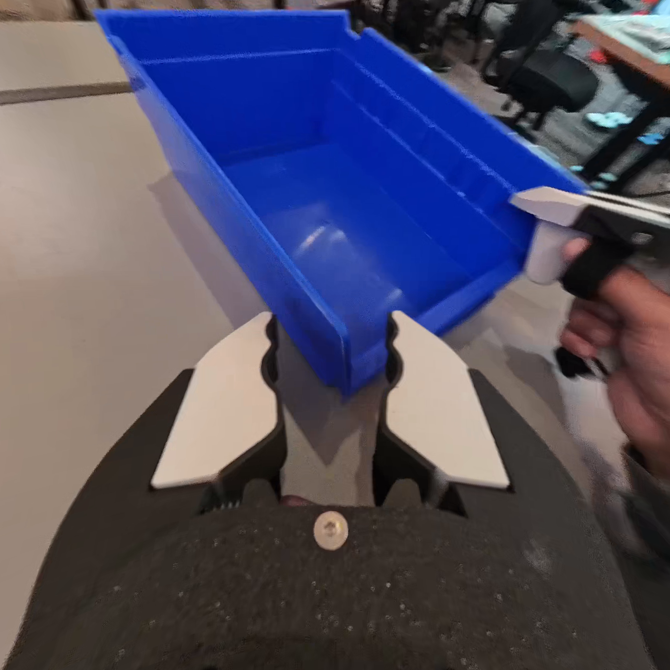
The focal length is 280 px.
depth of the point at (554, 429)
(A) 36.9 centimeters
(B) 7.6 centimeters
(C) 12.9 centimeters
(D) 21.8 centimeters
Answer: D
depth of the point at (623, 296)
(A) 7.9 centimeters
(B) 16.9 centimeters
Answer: B
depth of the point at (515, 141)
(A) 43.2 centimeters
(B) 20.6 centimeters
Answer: B
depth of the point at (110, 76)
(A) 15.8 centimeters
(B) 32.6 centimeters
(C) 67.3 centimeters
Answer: B
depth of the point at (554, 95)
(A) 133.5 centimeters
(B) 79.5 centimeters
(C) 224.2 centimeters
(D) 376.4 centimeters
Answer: A
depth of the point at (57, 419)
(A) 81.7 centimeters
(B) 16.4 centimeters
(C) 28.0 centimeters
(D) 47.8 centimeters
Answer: B
